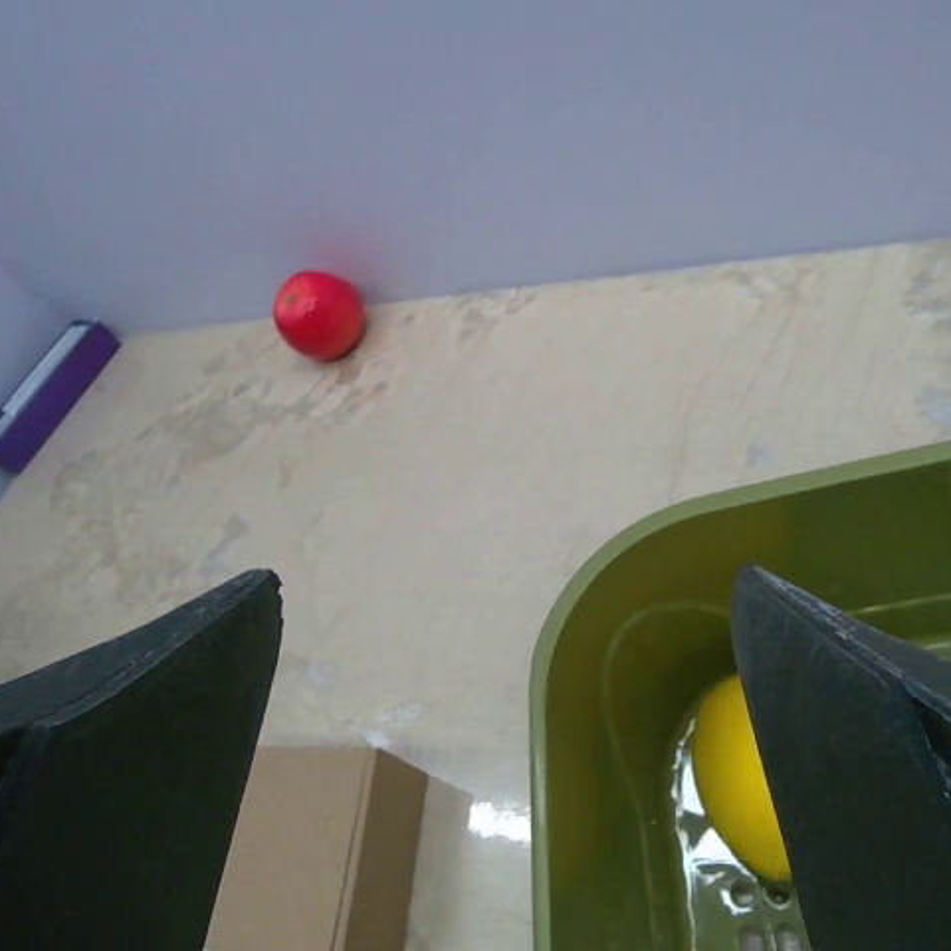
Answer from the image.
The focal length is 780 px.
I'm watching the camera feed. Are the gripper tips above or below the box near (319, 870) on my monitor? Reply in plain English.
The gripper tips appear above the box near (319, 870) in the photo.
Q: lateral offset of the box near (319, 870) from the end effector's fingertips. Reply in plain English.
Roughly 3.7 inches to the left.
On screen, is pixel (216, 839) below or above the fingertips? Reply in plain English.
Pixel (216, 839) appears below the fingertips in the image.
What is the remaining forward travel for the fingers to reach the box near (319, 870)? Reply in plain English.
Estimated 0.7 inches.
